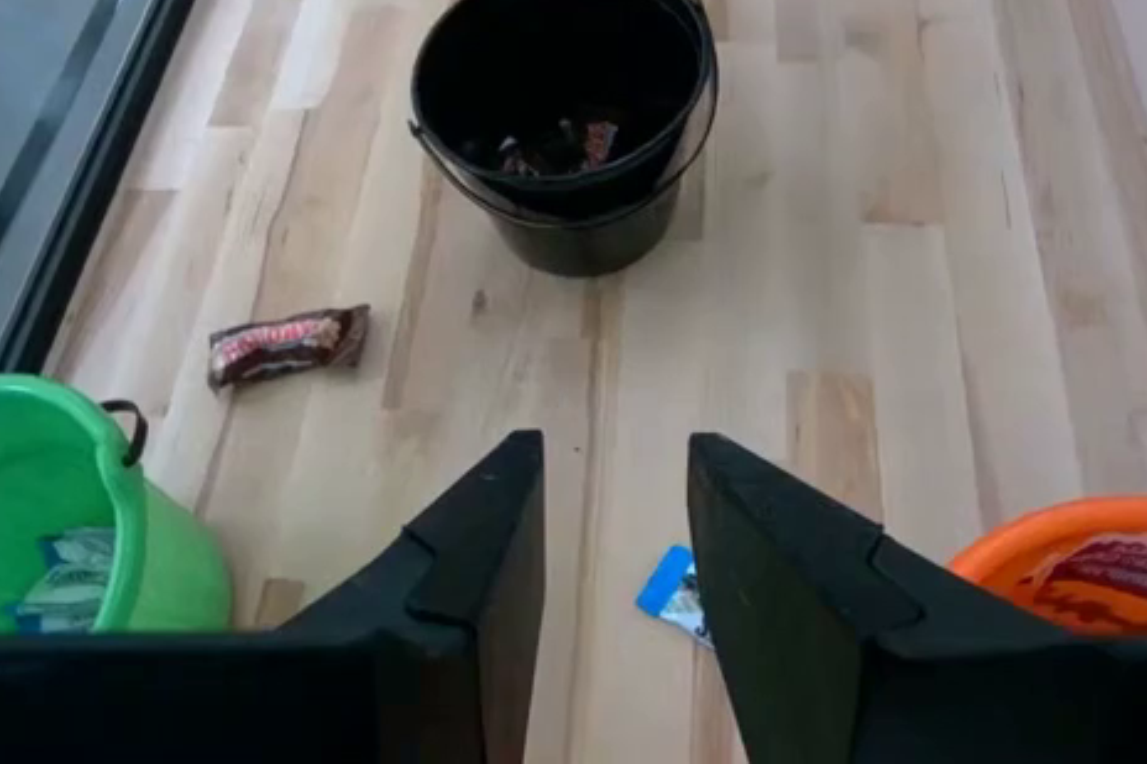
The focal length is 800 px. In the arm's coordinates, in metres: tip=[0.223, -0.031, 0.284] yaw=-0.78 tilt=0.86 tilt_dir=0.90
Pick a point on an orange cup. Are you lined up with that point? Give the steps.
Orange cup: at (1113, 564)
Where the gripper would land if it went straight down: (653, 680)
Error right in the image: about 0.151 m
Error up in the image: about 0.022 m
Image right, in the arm's axes = (cos(yaw), sin(yaw)) = (cos(-0.78), sin(-0.78)) = (0.711, -0.703)
Image up, in the arm's axes = (-sin(yaw), cos(yaw)) = (0.703, 0.711)
Move = error right * image right + error up * image up = 0.151 * (0.711, -0.703) + 0.022 * (0.703, 0.711) = (0.123, -0.091) m
Goal = tip + move = (0.223, -0.031) + (0.123, -0.091) = (0.346, -0.122) m
Distance to move = sqrt(0.123^2 + (-0.091)^2) = 0.153 m
Lined up (within 0.02 m)? 0.153 >= 0.02, so no
